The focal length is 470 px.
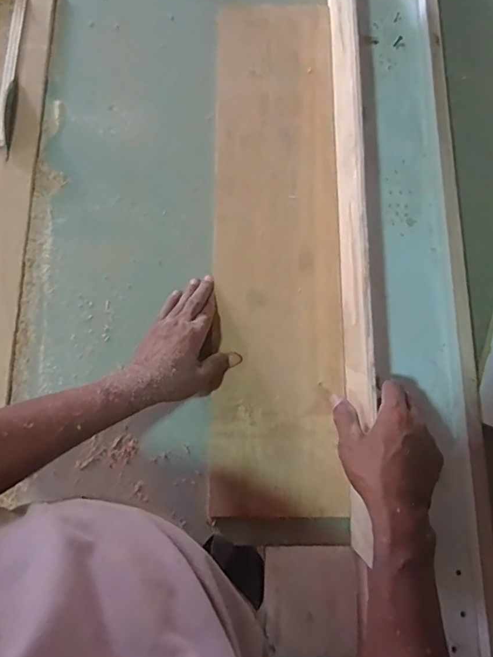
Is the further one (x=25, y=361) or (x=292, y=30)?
(x=292, y=30)

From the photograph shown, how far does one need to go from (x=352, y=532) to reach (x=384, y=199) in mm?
433

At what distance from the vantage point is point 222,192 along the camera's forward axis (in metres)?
0.645

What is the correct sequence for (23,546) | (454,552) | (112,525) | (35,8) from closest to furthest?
(23,546), (112,525), (454,552), (35,8)

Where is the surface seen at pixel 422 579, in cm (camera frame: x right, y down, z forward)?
(14.3, 20.3, 39.2)

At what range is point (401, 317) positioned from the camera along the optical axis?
61.9cm

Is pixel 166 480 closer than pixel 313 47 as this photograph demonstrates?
Yes

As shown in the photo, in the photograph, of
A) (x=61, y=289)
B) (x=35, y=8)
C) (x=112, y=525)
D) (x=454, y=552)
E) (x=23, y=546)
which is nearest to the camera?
(x=23, y=546)

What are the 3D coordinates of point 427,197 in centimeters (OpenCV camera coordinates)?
(25.0, -18.1, 63.7)

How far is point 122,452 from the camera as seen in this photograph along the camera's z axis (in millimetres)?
586

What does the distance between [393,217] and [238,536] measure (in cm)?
45.7

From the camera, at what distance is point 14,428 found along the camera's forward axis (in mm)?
401

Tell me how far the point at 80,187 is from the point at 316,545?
55.9 centimetres

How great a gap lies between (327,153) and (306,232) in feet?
0.419

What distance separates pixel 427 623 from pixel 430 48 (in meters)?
0.725

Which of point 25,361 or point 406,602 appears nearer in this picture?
point 406,602

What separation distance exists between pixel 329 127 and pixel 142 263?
13.17 inches

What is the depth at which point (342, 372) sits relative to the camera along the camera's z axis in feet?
1.971

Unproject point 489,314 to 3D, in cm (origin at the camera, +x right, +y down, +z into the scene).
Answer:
(33.0, -2.0, 63.4)

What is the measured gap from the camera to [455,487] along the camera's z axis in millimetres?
565

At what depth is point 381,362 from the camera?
59.9 cm

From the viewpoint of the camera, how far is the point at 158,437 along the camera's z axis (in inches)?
23.24

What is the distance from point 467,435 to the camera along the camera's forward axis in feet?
1.870
